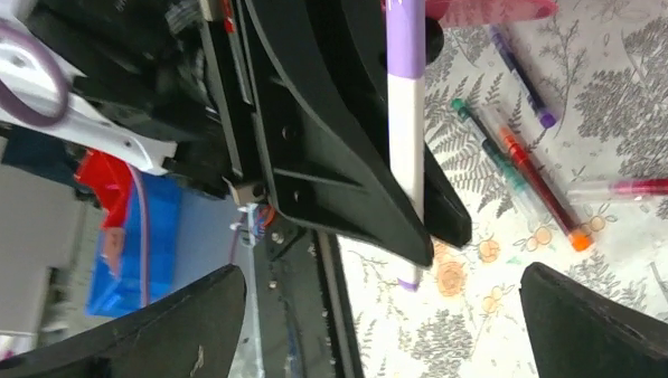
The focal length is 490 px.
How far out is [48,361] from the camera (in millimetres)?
78

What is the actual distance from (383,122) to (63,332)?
8.086 ft

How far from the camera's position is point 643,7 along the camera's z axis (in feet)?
0.969

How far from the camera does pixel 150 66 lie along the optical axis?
9.95 inches

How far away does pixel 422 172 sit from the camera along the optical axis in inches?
6.75

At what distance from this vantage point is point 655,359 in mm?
69

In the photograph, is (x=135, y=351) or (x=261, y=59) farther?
(x=261, y=59)

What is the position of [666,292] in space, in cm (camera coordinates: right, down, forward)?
(17.7, 5.5, 23.6)

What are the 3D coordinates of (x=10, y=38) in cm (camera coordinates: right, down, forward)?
(-19.3, -9.0, 31.6)

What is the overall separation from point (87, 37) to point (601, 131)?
290 millimetres

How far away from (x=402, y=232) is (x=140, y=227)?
2.559ft

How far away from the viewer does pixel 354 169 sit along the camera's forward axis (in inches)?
7.25

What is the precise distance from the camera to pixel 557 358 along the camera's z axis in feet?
0.360

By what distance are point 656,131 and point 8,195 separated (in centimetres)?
268.4

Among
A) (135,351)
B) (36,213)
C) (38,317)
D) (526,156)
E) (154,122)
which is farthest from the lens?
(36,213)

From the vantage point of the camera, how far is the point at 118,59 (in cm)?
24.9

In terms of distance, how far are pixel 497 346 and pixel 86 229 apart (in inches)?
102.42

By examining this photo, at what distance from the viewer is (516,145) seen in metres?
0.338

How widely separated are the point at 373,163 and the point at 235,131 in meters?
0.069

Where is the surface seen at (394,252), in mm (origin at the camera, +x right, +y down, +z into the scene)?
(24, 25, 186)

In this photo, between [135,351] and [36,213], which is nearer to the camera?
[135,351]

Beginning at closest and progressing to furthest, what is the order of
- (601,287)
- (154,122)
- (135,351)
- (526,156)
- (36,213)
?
(135,351)
(601,287)
(154,122)
(526,156)
(36,213)

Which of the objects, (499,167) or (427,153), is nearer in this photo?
(427,153)
